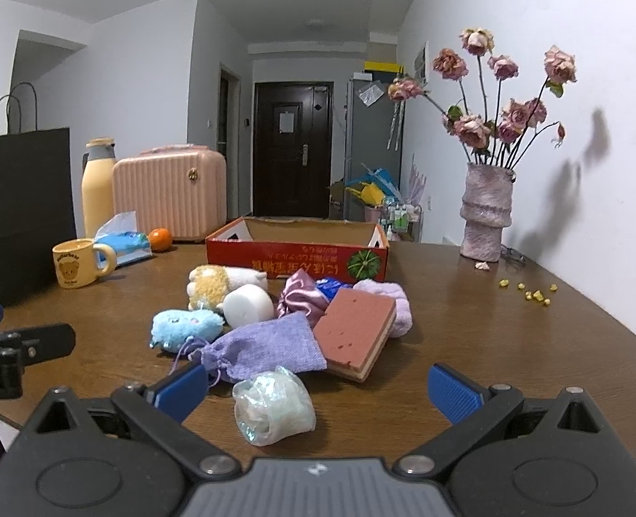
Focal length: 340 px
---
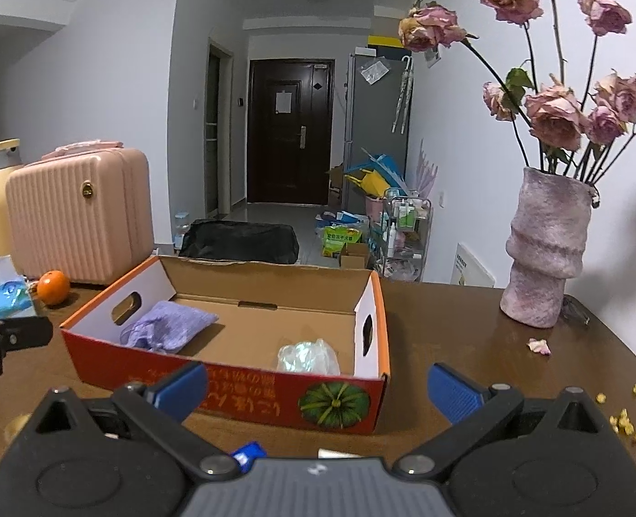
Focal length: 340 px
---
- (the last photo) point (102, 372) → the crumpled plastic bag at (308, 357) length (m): 0.22
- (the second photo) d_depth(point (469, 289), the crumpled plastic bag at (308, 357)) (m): 0.29
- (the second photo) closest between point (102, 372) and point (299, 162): point (102, 372)
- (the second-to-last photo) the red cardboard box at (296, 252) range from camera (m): 0.59
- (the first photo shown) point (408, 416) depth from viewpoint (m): 0.28
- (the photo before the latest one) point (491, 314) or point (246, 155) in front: point (491, 314)
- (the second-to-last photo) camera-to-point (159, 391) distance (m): 0.09
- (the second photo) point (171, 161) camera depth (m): 2.65
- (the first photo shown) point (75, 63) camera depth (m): 2.55
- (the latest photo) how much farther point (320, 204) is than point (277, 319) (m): 4.43
